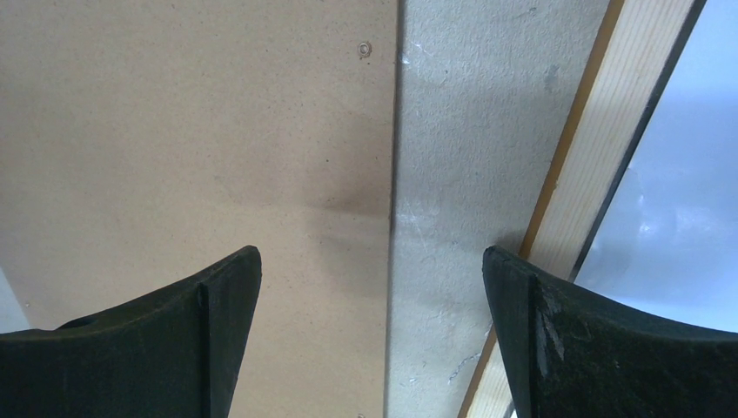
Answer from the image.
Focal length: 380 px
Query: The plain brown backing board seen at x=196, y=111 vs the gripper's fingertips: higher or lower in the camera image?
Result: Higher.
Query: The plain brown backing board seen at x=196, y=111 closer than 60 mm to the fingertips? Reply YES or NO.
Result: NO.
